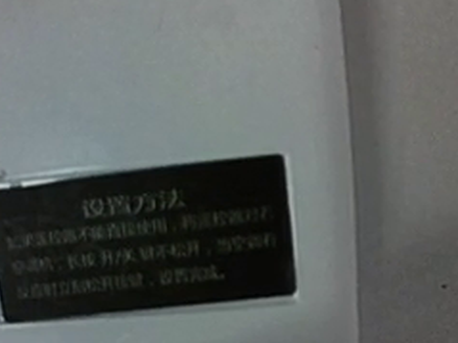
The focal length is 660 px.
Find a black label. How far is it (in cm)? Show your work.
Location: (181, 234)
Edges: (131, 172), (145, 307)
Size in the image = sqrt((145 - 131)^2 + (307 - 172)^2) = 136 px
Real size: about 1.6 cm
Distance = focal length * real size / size in the image = 660 * 1.6 / 136 = 7.8 cm
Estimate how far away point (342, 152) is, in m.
0.075
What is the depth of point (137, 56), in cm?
7.3
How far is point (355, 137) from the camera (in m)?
0.091
